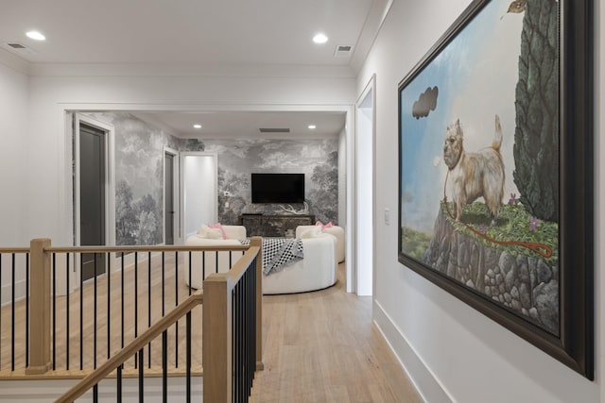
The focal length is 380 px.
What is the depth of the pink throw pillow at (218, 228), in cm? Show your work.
Edges: (211, 224), (227, 238)
Physical span: about 31.6 cm
Span in the image = sqrt((227 - 211)^2 + (238 - 224)^2) = 21 px
Distance = focal length * physical span / span in the image = 380 * 31.6 / 21 = 571.8 cm
